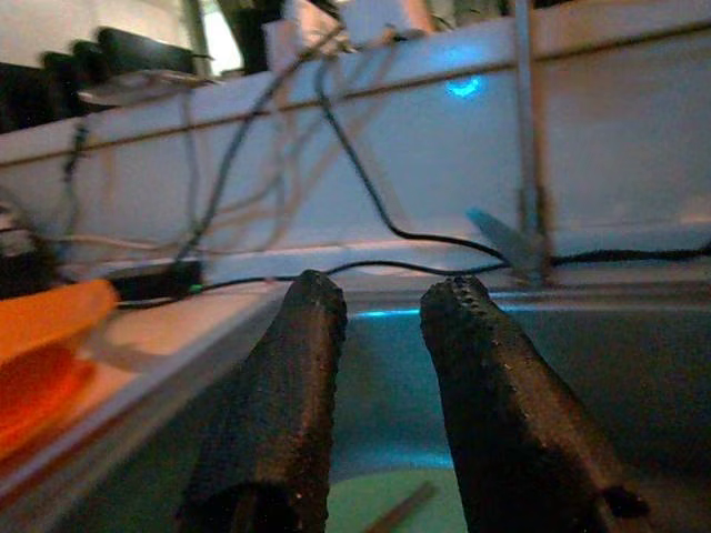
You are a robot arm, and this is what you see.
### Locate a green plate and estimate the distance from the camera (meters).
(378, 505), 0.387 m

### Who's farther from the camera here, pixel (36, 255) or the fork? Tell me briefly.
I can't answer that: there isn't a fork in the photo.

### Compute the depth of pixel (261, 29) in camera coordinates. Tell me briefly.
Its depth is about 0.525 m.

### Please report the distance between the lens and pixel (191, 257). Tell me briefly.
Looks like 0.576 m.

